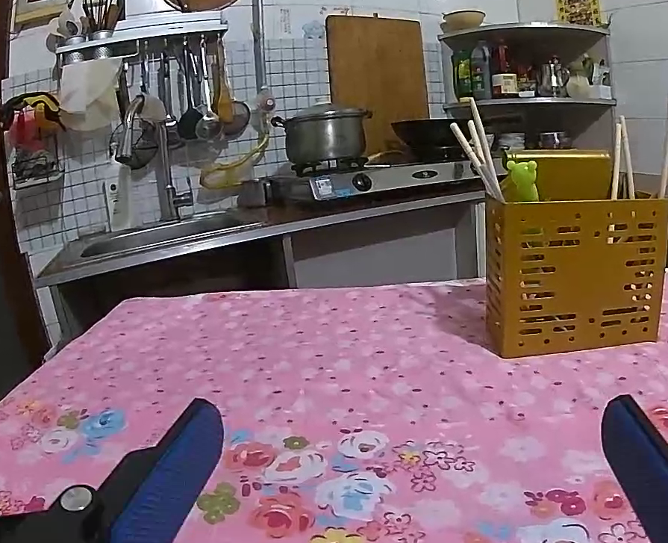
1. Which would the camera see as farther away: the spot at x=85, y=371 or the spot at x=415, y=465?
the spot at x=85, y=371
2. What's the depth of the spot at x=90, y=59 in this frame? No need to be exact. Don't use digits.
one hundred twenty-two centimetres
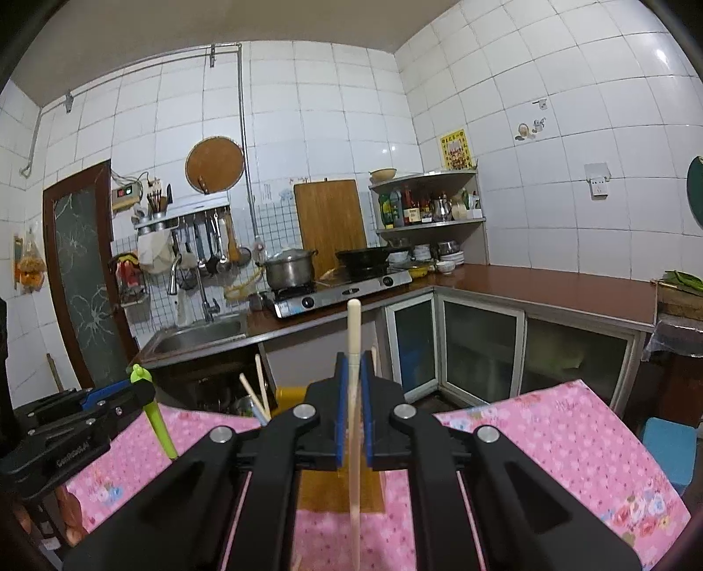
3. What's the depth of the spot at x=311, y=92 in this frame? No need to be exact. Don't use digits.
one hundred fifty-three centimetres
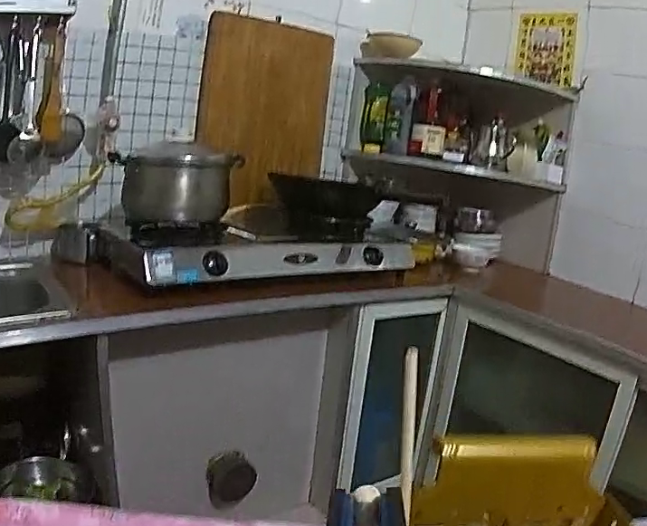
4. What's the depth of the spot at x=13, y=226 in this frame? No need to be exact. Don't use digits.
one hundred twenty-three centimetres
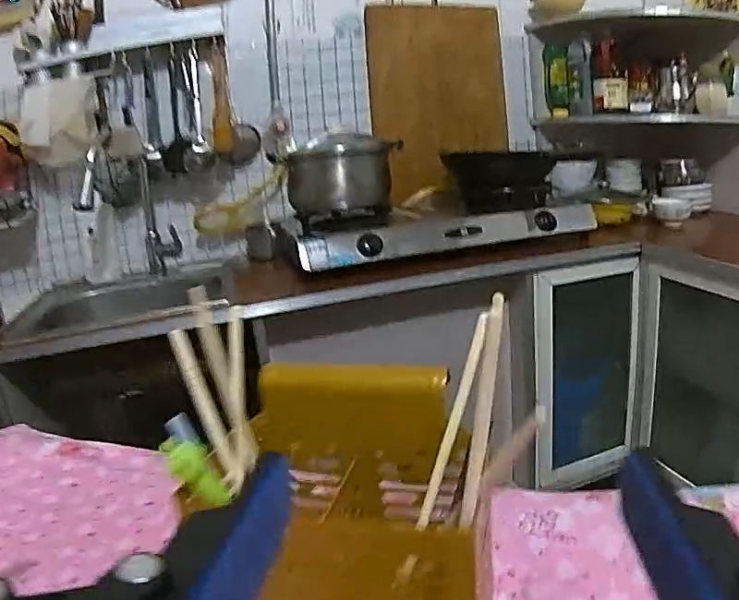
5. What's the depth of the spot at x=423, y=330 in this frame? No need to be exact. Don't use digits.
one hundred twenty-four centimetres
